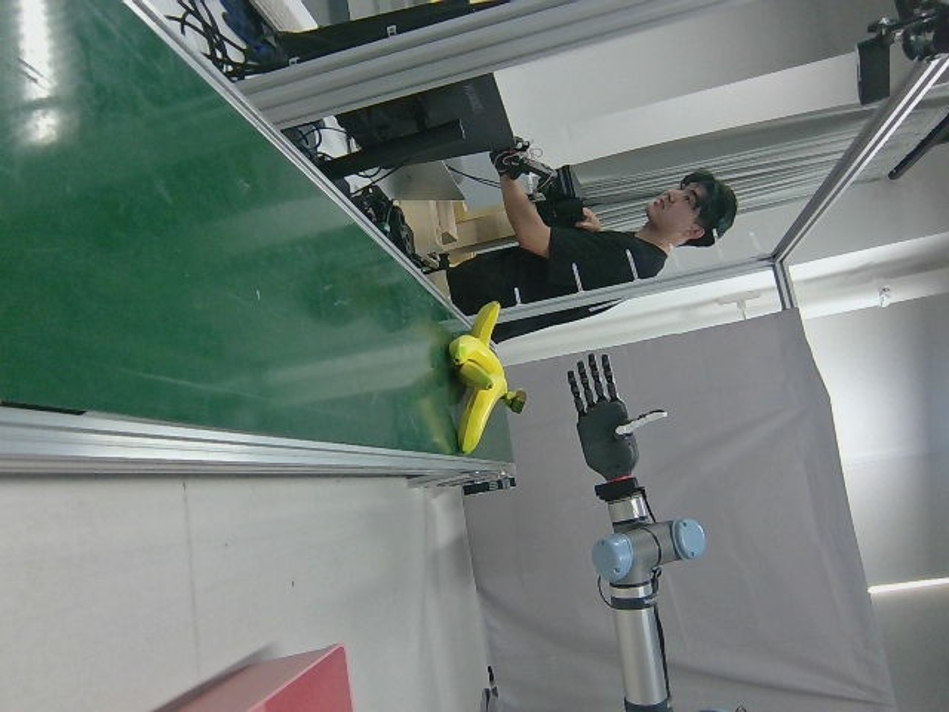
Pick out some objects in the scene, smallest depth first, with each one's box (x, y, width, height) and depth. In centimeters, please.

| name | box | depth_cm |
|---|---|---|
| yellow banana bunch | [449, 301, 77, 153] | 117.3 |
| black computer monitor | [320, 74, 195, 104] | 138.2 |
| gray curtain | [466, 312, 430, 400] | 162.9 |

